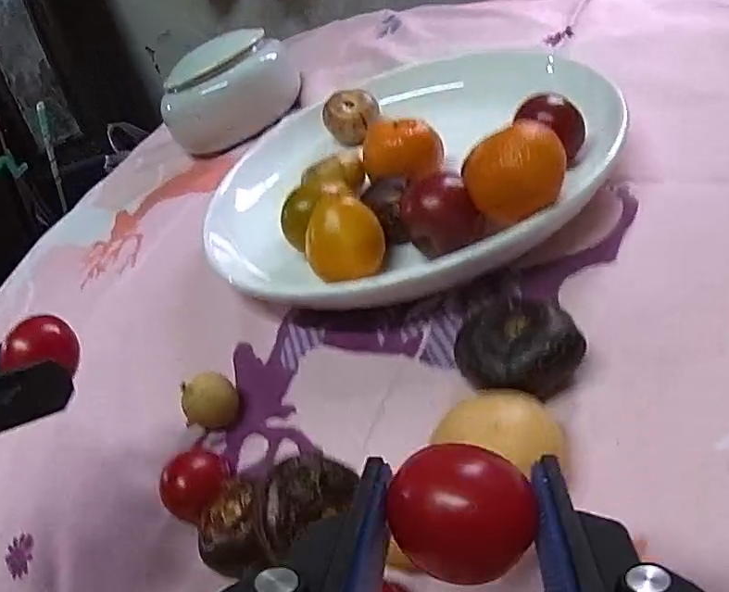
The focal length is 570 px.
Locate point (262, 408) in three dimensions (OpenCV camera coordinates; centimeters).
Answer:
(-4.7, 5.0, 25.4)

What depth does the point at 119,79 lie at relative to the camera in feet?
4.636

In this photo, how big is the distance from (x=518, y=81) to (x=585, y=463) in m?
0.276

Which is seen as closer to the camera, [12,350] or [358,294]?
[12,350]

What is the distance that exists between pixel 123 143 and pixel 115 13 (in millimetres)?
416

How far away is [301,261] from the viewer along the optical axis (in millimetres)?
317

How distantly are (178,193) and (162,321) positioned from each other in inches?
7.00

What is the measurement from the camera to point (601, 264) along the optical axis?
238mm

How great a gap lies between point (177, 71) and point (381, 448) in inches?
17.22

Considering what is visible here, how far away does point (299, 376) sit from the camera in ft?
0.846

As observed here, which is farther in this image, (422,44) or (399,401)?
(422,44)

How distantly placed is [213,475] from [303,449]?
1.54 inches

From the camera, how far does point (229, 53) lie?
18.64 inches

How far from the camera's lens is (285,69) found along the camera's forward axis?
1.661ft

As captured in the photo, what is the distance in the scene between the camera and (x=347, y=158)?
12.72 inches

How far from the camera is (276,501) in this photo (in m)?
0.172

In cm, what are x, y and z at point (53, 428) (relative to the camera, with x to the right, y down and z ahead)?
(-19.8, 7.7, 31.3)

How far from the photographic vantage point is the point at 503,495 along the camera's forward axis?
97 mm

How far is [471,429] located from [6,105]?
1.900m

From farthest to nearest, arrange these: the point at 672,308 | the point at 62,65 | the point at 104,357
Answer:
the point at 62,65 → the point at 104,357 → the point at 672,308

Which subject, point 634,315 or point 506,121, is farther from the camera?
point 506,121

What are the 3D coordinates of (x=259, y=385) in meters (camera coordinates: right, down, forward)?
(-0.050, 0.042, 0.265)

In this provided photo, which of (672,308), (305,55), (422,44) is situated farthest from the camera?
(305,55)
